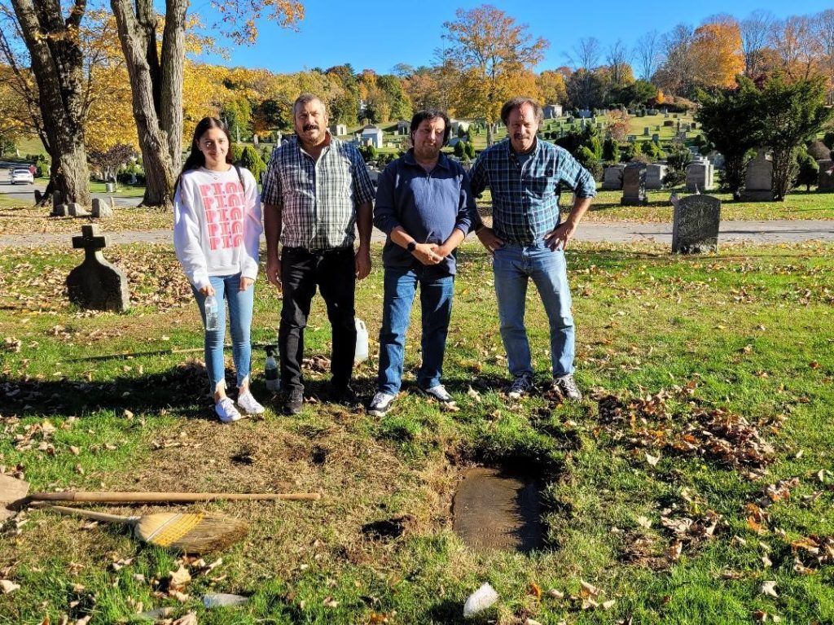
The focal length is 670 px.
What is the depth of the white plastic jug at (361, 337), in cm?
576.2
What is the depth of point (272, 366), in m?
5.055
